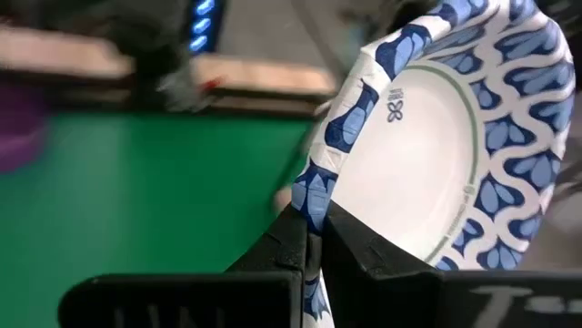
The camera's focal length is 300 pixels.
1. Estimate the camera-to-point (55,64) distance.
412 millimetres
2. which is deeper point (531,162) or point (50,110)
point (50,110)
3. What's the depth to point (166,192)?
382 millimetres
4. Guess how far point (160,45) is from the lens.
384 millimetres
